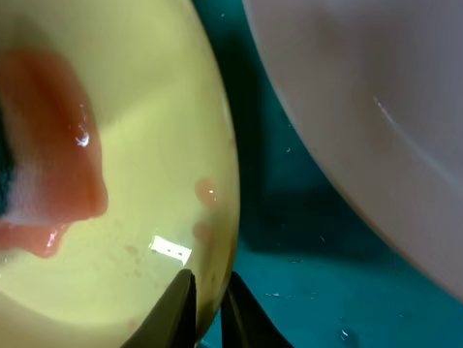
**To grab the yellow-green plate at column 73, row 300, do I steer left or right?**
Left.

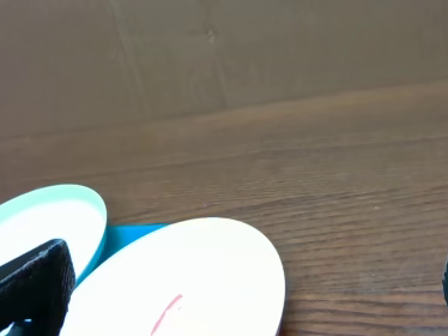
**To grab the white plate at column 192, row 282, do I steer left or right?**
Left.

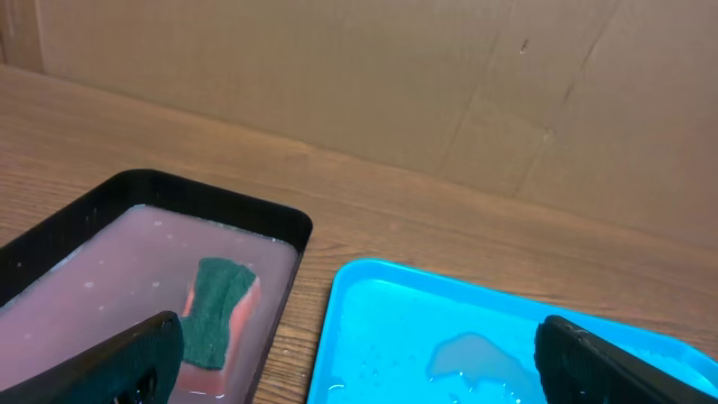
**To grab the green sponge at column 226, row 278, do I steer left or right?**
Left.

